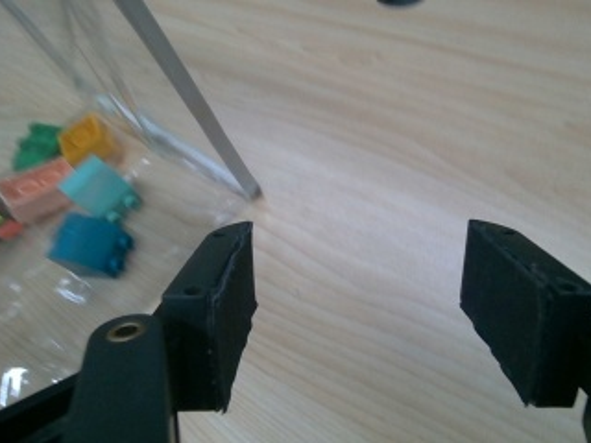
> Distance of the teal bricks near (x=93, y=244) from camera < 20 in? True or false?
true
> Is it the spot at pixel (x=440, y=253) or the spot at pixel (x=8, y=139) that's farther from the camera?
the spot at pixel (x=8, y=139)
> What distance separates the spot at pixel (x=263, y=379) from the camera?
8.6 in
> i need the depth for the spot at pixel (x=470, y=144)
10.5 in
